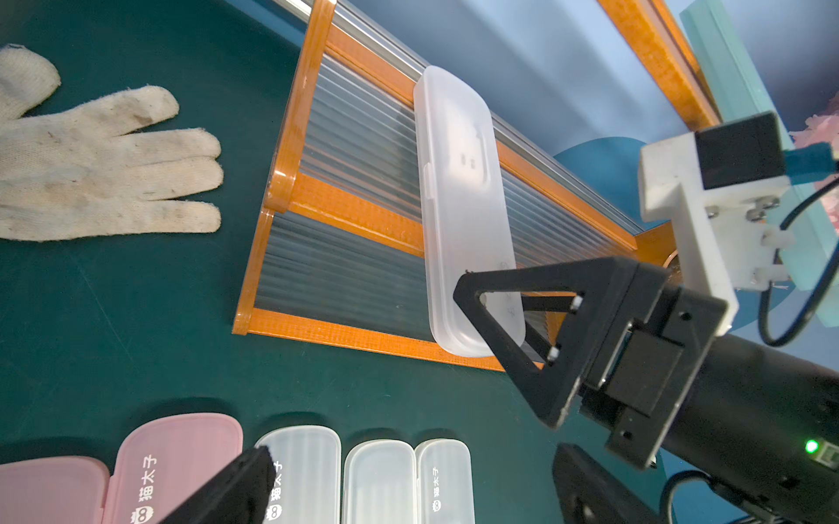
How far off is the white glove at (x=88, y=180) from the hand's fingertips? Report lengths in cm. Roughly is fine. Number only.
31

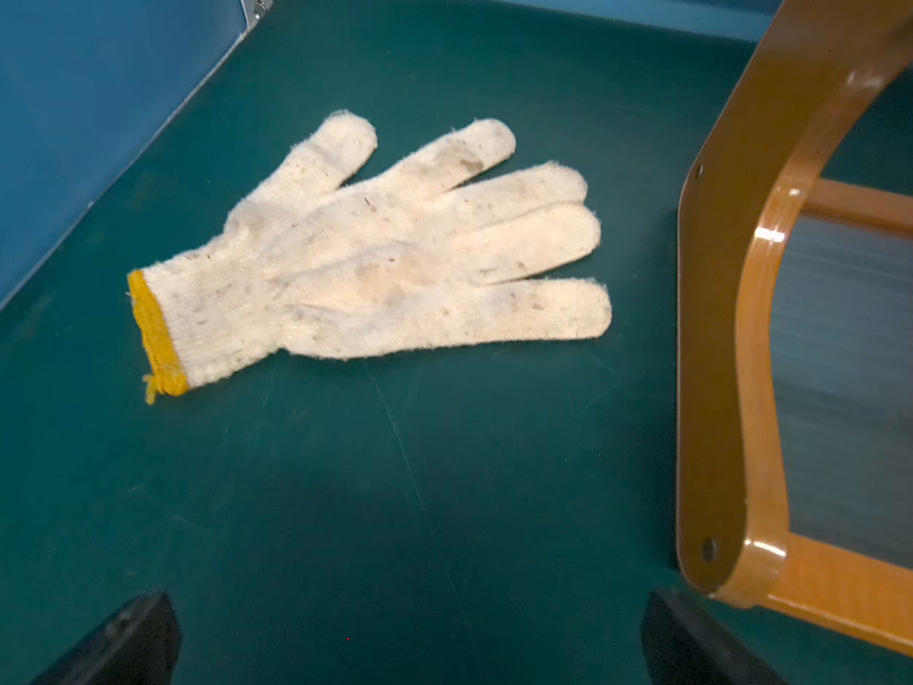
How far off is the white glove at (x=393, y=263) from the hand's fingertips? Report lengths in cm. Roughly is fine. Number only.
13

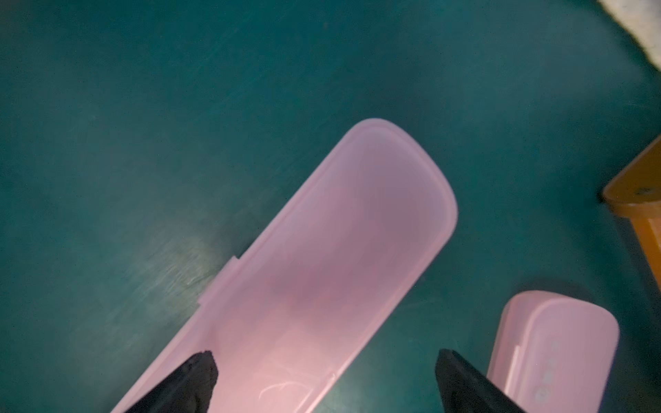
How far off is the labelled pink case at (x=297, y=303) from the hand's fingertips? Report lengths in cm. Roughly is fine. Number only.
4

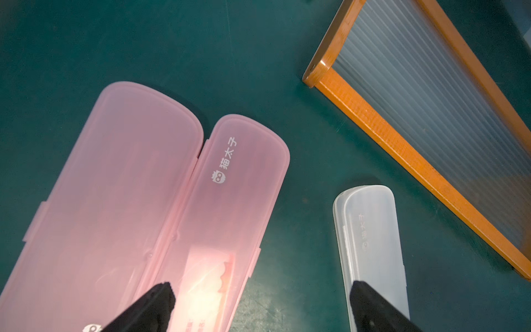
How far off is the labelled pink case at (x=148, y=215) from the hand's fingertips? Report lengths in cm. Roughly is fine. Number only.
11

